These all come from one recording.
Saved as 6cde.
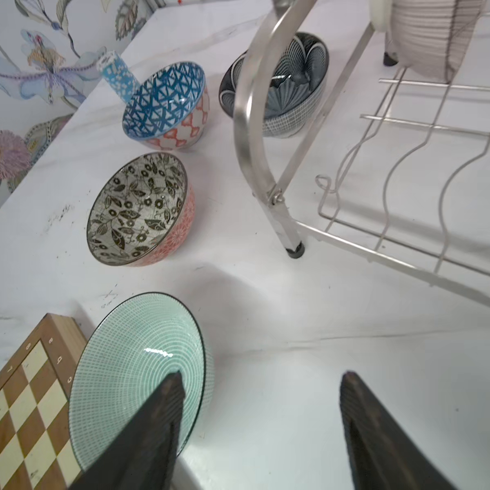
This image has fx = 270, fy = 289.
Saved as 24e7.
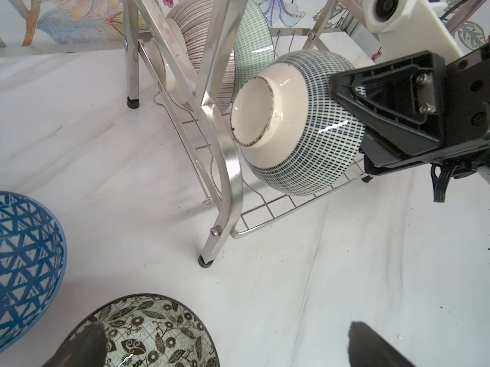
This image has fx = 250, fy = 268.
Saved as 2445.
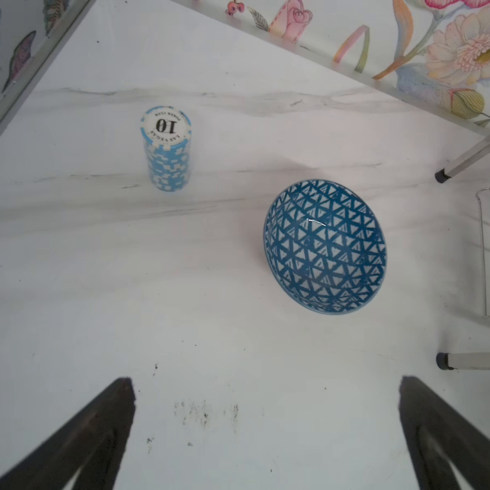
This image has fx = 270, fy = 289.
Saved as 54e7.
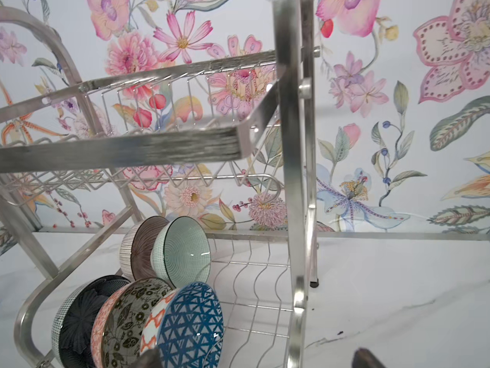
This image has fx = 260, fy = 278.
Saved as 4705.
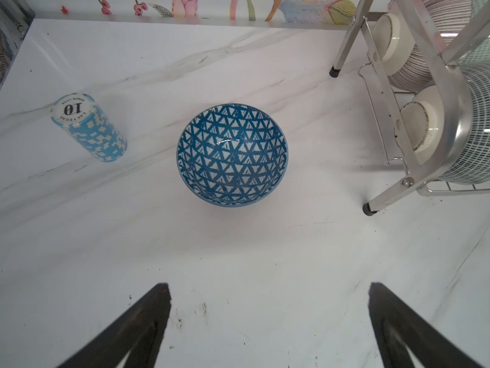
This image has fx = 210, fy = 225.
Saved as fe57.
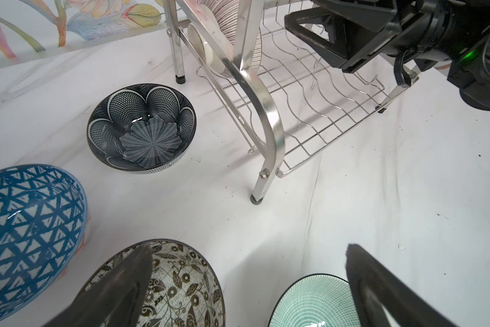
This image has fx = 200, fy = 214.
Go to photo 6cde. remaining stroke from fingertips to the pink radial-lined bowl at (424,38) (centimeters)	14
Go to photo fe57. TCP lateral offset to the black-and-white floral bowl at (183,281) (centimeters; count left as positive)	6
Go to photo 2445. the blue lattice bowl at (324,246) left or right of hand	right
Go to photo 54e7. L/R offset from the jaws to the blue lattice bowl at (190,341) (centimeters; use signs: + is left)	7
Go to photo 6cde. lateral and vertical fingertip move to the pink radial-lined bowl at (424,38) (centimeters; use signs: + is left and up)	(-10, 11)
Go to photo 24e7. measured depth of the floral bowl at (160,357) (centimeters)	22
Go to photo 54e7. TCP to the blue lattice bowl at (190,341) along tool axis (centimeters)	15
